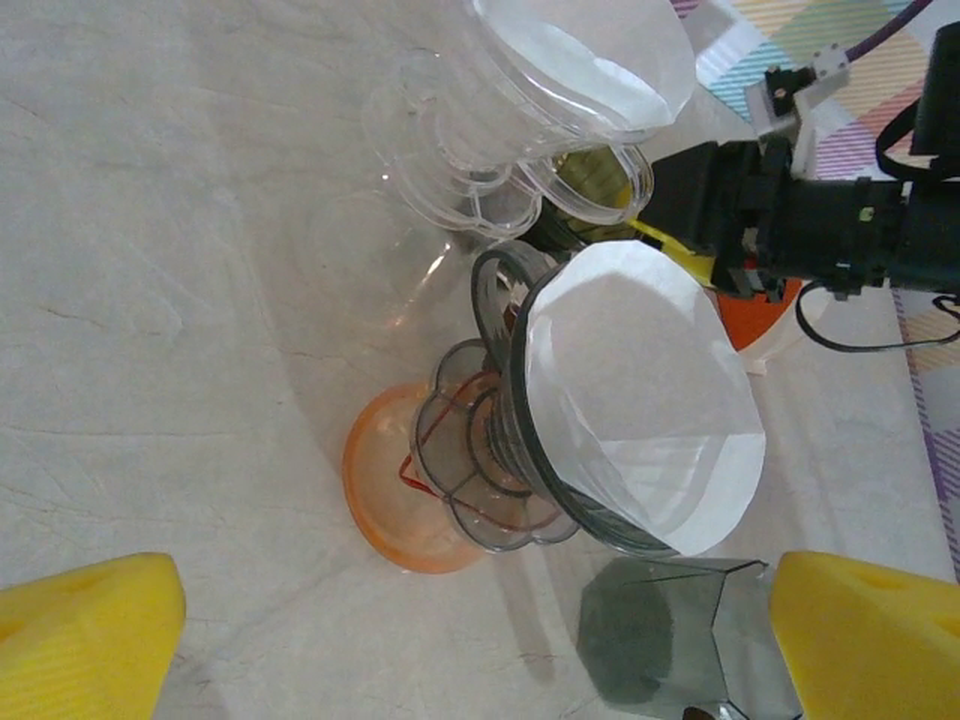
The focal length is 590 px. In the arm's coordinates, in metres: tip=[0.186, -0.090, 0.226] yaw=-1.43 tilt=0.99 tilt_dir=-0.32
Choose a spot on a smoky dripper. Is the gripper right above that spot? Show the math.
Smoky dripper: at (503, 503)
Going straight down, the gripper lands at: (203, 600)
Error right in the image ~ 0.094 m
Error up in the image ~ 0.037 m
Image right, in the arm's axes = (cos(yaw), sin(yaw)) = (cos(-1.43), sin(-1.43)) = (0.140, -0.990)
Image up, in the arm's axes = (-sin(yaw), cos(yaw)) = (0.990, 0.140)
Move = error right * image right + error up * image up = 0.094 * (0.140, -0.990) + 0.037 * (0.990, 0.140) = (0.050, -0.088) m
Goal = tip + move = (0.186, -0.090) + (0.050, -0.088) = (0.236, -0.178) m
Distance to move = sqrt(0.050**2 + (-0.088)**2) = 0.101 m
Lined up (within 0.02 m)? 0.101 >= 0.02, so no
